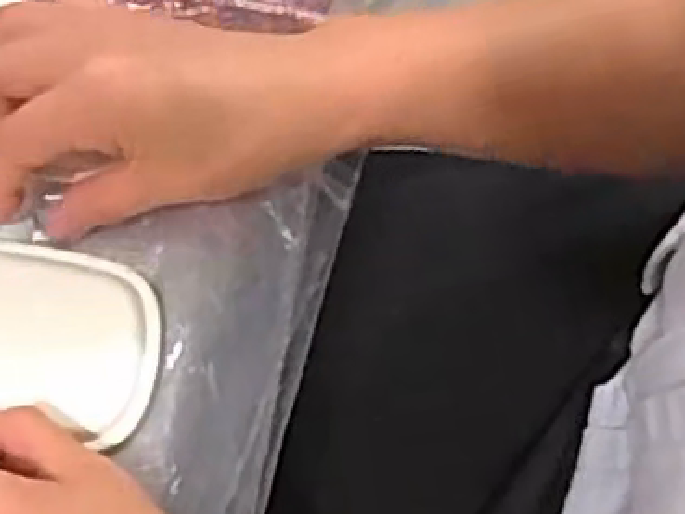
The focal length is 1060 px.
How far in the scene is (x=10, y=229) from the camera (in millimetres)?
410

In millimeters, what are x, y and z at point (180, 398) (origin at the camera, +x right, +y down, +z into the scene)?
(-59, 51, 389)

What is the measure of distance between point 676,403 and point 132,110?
19.2 cm

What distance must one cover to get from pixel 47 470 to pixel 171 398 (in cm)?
5.7

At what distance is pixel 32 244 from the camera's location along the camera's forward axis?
40.5 centimetres

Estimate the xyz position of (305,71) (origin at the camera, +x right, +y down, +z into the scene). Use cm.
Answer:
(-1.4, -6.7, 37.6)

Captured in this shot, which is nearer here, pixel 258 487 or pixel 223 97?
pixel 223 97

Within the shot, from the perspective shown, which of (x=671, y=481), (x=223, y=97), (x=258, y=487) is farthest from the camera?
(x=258, y=487)

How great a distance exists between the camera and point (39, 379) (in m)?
0.374

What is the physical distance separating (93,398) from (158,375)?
0.025 metres

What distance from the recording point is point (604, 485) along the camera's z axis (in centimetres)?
36.1

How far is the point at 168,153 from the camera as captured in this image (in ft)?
1.207

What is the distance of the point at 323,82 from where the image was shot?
0.376 meters

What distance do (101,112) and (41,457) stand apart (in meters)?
0.116

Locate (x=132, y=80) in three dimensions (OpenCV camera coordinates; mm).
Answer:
(-71, -60, 351)

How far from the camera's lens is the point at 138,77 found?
0.353m

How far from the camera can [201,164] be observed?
37.3 cm

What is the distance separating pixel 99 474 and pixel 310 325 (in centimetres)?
10.6

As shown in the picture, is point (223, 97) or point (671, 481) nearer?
point (671, 481)

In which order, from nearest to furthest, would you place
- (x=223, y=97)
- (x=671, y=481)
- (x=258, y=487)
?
(x=671, y=481), (x=223, y=97), (x=258, y=487)

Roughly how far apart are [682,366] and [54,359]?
211 mm

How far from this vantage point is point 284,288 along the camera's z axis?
41.8 centimetres
